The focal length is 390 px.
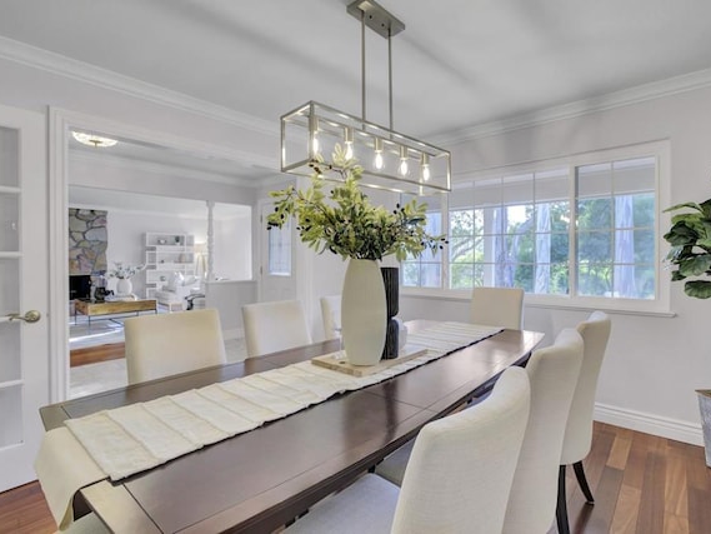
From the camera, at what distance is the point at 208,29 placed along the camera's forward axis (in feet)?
6.72

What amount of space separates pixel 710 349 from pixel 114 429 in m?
3.34

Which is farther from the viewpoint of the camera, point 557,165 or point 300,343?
point 557,165

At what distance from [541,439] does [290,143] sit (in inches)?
131

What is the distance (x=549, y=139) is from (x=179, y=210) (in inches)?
369

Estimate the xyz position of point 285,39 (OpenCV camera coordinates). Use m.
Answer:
(-0.38, -1.24, 2.13)

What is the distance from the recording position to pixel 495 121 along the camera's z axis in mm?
3391

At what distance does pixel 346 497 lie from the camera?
1202mm

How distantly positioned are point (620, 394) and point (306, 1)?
329 cm

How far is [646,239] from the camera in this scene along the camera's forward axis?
2.82 metres

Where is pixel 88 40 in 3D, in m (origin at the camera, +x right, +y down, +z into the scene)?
(-1.47, -1.24, 2.17)

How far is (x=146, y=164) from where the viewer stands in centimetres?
499

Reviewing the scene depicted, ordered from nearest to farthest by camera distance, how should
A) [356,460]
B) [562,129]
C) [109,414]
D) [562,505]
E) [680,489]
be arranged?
[356,460], [109,414], [562,505], [680,489], [562,129]

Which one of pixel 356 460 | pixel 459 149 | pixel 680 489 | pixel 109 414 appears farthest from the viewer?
pixel 459 149

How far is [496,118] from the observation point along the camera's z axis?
332 centimetres

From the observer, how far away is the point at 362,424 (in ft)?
3.81

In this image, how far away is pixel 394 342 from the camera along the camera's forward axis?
184cm

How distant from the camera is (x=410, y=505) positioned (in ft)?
2.24

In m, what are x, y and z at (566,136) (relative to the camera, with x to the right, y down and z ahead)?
(1.72, -1.06, 3.11)

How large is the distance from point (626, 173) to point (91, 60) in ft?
12.2

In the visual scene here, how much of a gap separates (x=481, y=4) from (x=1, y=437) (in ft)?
11.2

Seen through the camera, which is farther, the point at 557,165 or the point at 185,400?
the point at 557,165
